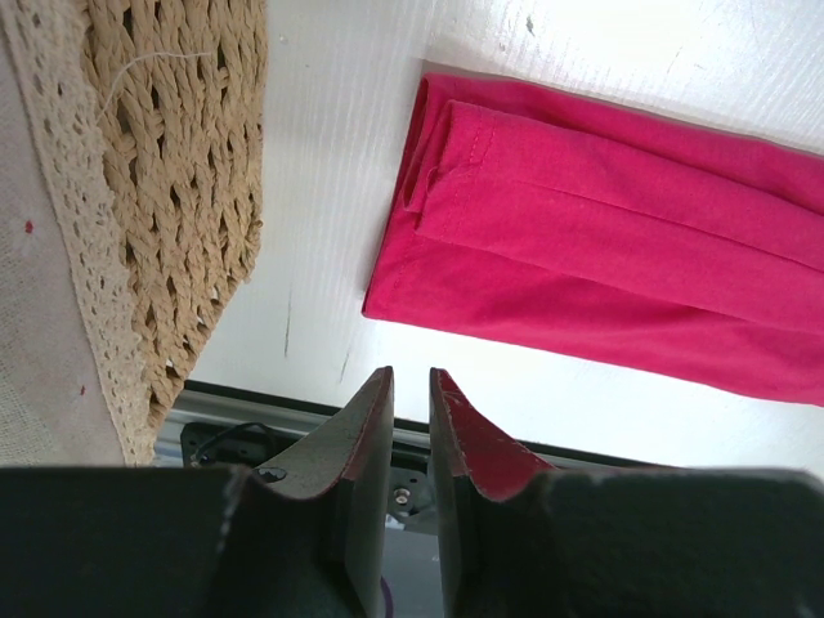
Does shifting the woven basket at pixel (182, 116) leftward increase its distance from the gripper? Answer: yep
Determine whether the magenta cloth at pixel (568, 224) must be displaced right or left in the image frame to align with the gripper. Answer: left
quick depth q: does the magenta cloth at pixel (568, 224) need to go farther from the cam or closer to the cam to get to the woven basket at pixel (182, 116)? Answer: closer
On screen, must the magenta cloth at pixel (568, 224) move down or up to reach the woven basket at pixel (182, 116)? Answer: up
